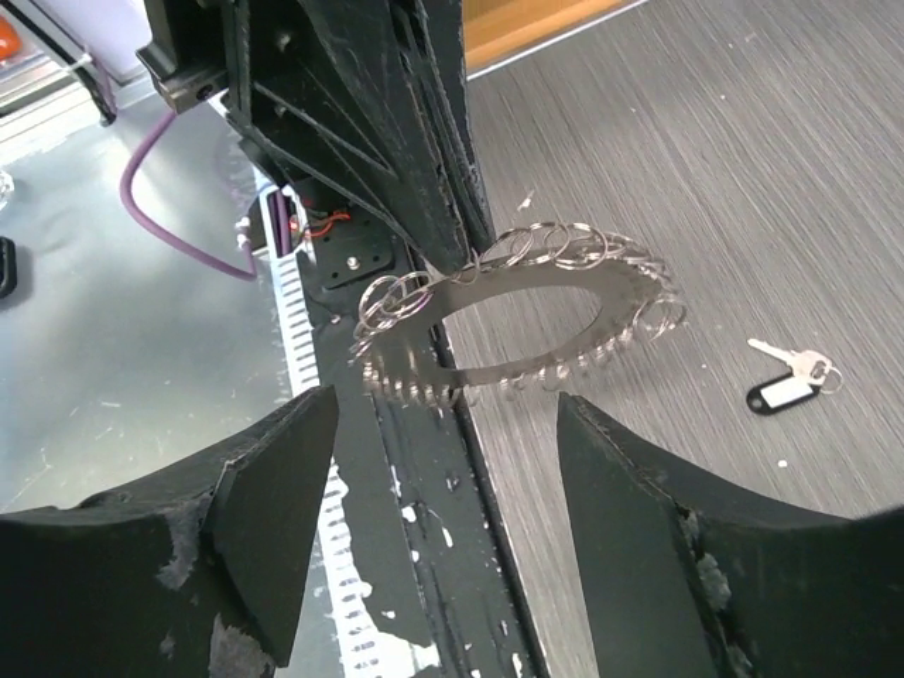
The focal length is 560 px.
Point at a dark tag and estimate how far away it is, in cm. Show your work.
Position in the image: (786, 391)
Edges: (748, 406), (807, 383)
Size in pixels = sqrt((807 - 748)**2 + (406 - 383)**2) = 63 px
Real size ~ 4.1 cm
Distance from the camera = focal length * real size / size in pixels = 560 * 4.1 / 63 = 36.4 cm
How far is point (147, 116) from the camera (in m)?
0.64
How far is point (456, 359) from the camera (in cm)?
44.3
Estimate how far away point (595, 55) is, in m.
0.51
